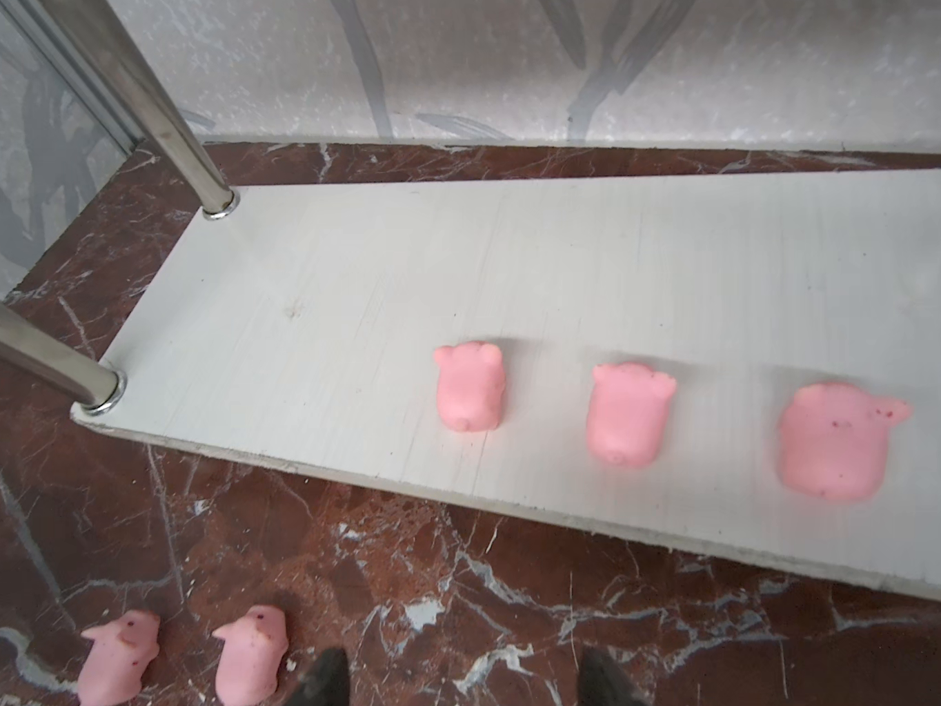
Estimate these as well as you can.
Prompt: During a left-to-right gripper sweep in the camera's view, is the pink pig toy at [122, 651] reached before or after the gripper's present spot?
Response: before

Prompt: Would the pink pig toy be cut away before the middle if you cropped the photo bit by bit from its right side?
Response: no

